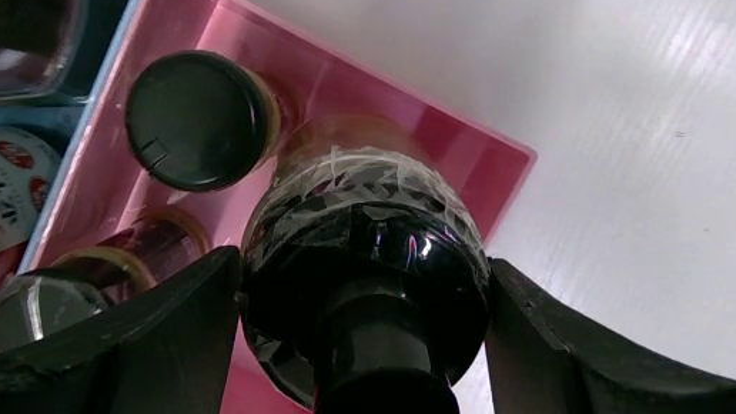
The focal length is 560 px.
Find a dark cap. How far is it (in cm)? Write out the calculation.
Position in the image: (198, 119)
Endpoints: (126, 121), (267, 121)
Size in the image = 267 - 126 = 141 px
True size ≈ 4.0 cm
Distance from the camera = focal length × true size / size in the image = 560 × 4.0 / 141 = 15.9 cm
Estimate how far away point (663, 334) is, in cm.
29.5
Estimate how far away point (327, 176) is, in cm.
13.0
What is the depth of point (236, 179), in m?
0.166
